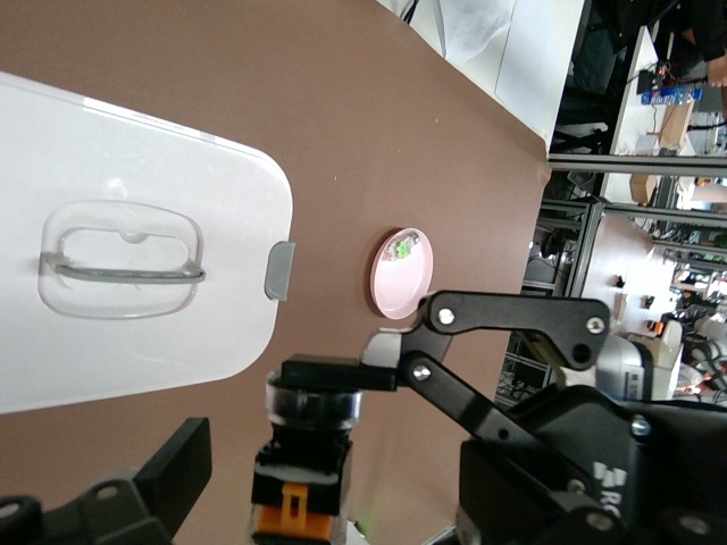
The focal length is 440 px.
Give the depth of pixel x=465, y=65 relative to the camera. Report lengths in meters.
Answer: 0.910 m
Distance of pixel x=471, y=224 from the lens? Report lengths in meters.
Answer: 1.063 m
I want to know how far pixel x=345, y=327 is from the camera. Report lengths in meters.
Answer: 0.803 m
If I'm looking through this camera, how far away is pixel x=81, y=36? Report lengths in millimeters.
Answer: 428 mm
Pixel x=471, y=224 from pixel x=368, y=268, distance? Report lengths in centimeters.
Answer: 36.7 cm
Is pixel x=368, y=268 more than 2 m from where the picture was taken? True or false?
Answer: false
